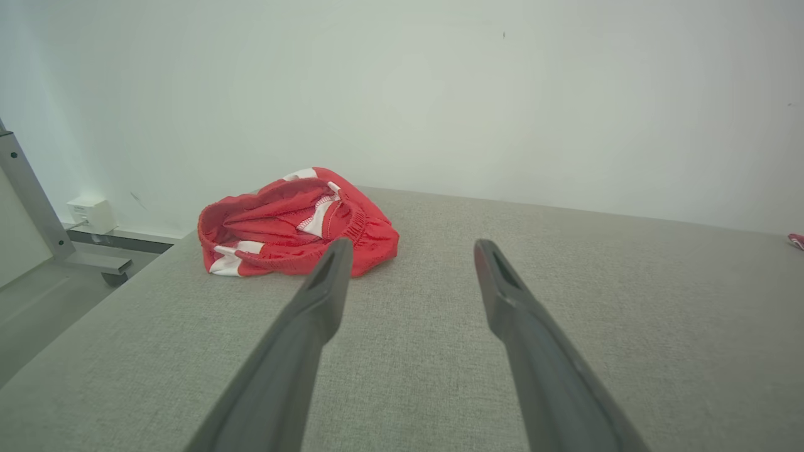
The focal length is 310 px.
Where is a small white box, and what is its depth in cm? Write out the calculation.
Pixel: (90, 209)
Edges: (85, 197), (99, 233)
Size in the image = sqrt((99 - 85)**2 + (233 - 197)**2) = 39 px
True size ~ 10.1 cm
Distance from the camera = focal length * true size / size in the image = 310 * 10.1 / 39 = 80.3 cm
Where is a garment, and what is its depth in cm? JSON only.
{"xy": [269, 230], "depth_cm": 32.4}
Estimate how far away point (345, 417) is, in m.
0.193
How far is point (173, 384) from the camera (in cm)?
20.7
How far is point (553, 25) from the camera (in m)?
0.519
